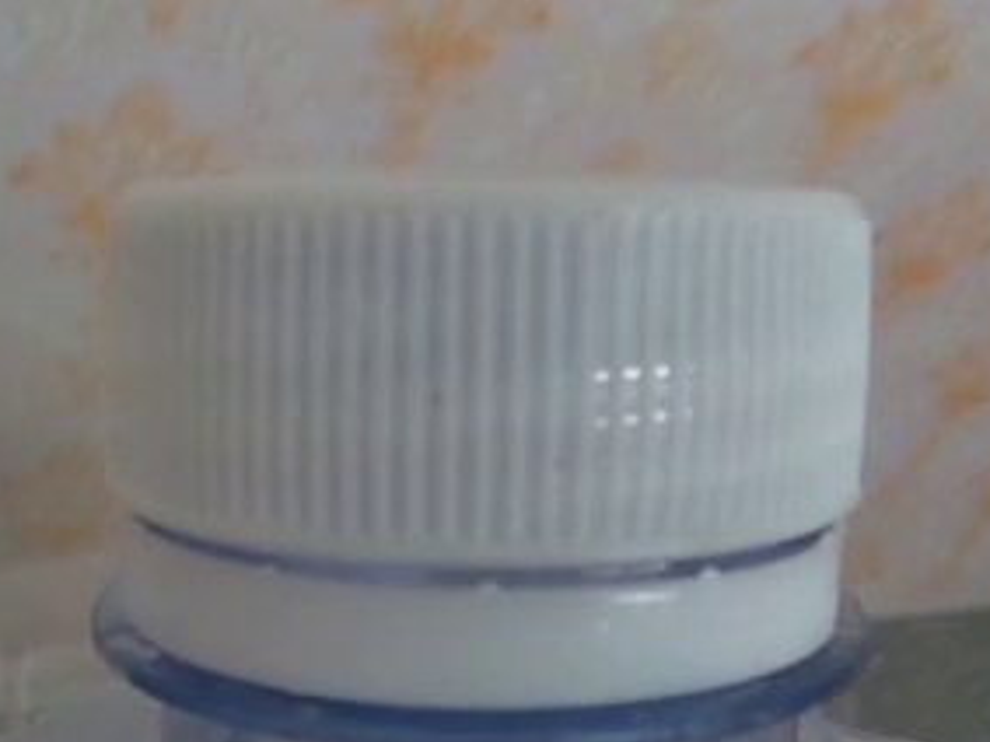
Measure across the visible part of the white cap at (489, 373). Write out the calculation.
Physical size ≈ 3.2 cm
Edges: (479, 708), (495, 183)
Size in pixels = √((495 - 479)² + (708 - 183)²) = 525 px
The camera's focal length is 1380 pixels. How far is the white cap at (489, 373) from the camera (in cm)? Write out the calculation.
Distance = focal length · physical size / size in pixels = 1380 · 3.2 / 525 = 8.4 cm
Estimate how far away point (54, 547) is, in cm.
45.0
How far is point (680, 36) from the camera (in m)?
0.383
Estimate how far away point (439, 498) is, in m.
0.084
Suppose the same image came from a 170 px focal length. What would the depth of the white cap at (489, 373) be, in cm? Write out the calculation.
Distance = focal length · physical size / size in pixels = 170 · 3.2 / 525 = 1.0 cm
